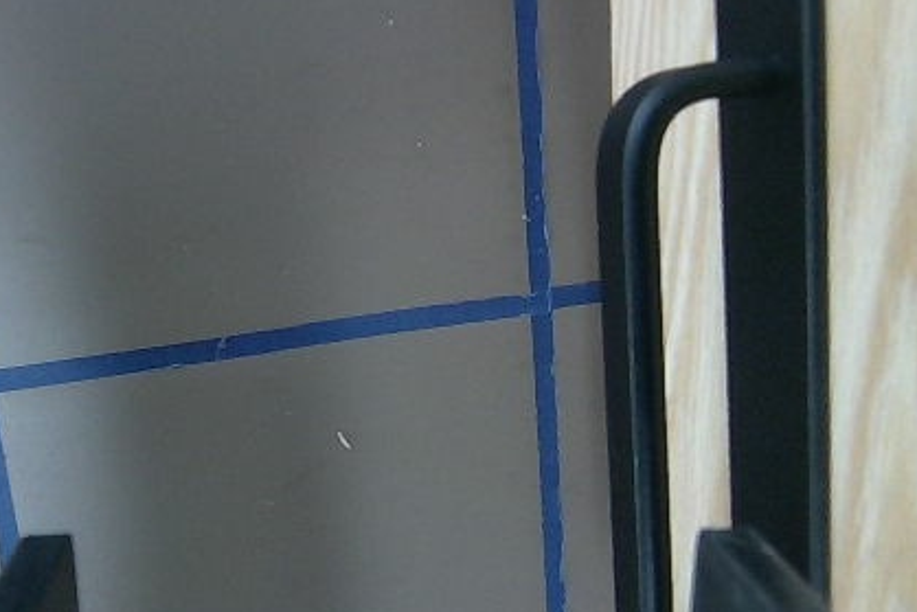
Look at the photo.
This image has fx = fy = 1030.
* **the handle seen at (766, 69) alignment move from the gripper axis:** 79 millimetres to the right, 75 millimetres up
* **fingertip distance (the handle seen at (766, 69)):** 127 millimetres
